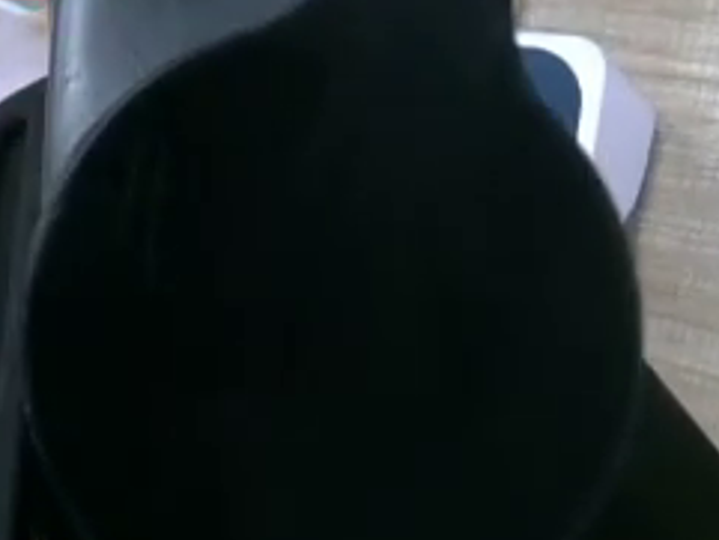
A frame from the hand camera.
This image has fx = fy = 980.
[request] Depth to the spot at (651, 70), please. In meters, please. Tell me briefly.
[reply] From where the picture was taken, the spot at (651, 70) is about 0.276 m away.
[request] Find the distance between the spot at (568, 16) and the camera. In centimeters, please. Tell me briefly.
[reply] From the viewpoint of this photo, the spot at (568, 16) is 28.4 cm away.
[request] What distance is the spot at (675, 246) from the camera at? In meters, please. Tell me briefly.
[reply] Along the camera's viewing axis, the spot at (675, 246) is 0.271 m out.
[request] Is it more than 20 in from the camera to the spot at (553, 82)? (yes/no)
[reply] No
